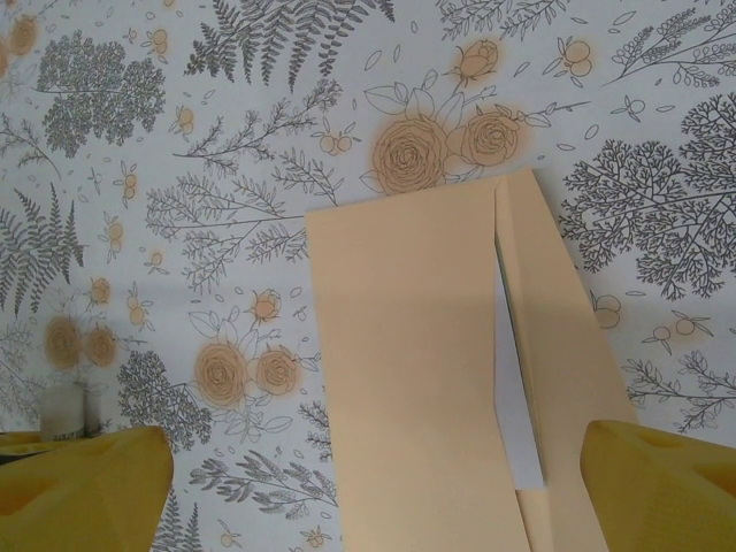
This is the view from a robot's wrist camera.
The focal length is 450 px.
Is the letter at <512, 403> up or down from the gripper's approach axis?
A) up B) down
B

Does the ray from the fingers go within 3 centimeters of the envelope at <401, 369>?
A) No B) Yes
A

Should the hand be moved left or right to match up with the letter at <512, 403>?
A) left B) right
B

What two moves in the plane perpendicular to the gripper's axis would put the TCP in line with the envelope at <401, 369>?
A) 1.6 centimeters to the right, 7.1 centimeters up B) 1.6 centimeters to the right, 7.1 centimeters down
B

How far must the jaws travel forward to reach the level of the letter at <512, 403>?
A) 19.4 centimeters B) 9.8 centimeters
B

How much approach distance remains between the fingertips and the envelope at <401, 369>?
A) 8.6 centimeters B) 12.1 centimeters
B

